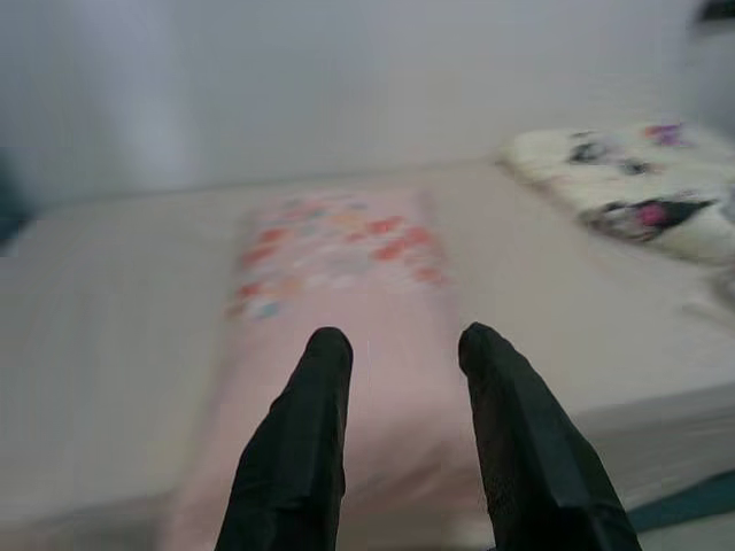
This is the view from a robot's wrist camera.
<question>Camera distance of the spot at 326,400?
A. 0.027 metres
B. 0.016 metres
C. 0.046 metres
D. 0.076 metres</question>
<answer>D. 0.076 metres</answer>
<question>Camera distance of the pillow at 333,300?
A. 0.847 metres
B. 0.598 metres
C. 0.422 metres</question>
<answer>B. 0.598 metres</answer>
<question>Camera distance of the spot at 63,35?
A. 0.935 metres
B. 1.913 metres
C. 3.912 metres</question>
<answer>A. 0.935 metres</answer>
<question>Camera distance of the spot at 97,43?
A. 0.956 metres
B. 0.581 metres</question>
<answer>A. 0.956 metres</answer>
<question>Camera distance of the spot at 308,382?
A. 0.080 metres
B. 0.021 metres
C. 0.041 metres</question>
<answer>A. 0.080 metres</answer>
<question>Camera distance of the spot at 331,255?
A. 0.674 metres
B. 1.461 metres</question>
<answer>A. 0.674 metres</answer>
